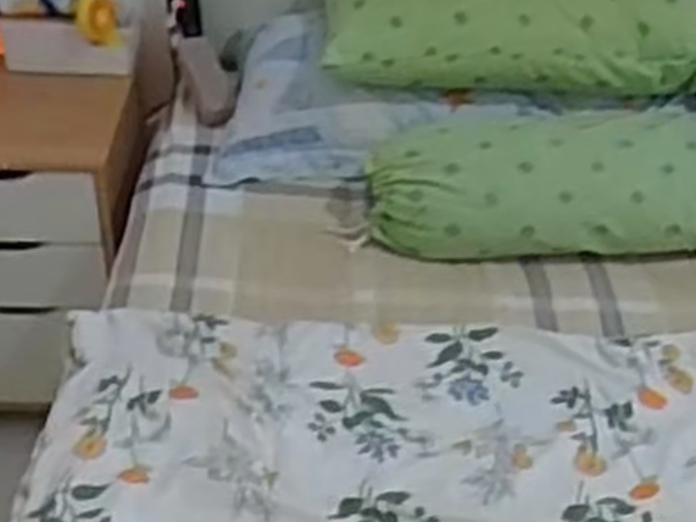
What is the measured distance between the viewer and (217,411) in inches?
53.19

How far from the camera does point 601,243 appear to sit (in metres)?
1.663

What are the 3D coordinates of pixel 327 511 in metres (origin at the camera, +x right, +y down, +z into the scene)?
(-0.022, 0.271, 1.234)

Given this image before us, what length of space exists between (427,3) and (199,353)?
657 mm

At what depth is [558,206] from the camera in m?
1.644

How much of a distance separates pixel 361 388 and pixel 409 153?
41.3cm

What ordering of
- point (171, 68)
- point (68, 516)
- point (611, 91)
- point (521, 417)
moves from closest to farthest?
point (68, 516) → point (521, 417) → point (611, 91) → point (171, 68)

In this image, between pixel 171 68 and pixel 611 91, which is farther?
pixel 171 68

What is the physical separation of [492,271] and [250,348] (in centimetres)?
40.4

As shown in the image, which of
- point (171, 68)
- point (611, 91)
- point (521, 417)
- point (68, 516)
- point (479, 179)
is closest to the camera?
point (68, 516)

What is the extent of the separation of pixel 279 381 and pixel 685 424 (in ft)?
1.625

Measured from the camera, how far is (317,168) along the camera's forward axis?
1843mm

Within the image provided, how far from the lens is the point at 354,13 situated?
1.799 meters

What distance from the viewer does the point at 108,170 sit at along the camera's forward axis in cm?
186.8

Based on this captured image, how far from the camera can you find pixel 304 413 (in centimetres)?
136.0

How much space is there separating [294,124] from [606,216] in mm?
517

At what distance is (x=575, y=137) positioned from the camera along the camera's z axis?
169.6 centimetres

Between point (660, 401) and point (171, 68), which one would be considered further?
point (171, 68)

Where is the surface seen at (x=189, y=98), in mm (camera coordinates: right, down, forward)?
(-272, -279, 1994)

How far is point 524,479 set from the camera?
1.276 meters

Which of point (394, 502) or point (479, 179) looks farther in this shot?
point (479, 179)

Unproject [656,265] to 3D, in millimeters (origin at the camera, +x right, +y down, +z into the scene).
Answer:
(453, 6, 1667)

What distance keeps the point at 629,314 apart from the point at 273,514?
0.621 m
